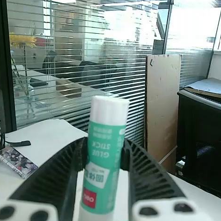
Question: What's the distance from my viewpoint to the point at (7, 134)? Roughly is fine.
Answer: approximately 634 mm

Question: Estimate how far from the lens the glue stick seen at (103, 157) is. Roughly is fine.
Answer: approximately 124 mm

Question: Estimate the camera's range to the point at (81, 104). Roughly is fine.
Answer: approximately 931 mm

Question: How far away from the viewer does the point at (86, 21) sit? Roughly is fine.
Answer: approximately 825 mm

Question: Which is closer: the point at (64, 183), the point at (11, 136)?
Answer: the point at (64, 183)

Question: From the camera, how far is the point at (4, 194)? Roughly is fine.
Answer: approximately 417 mm

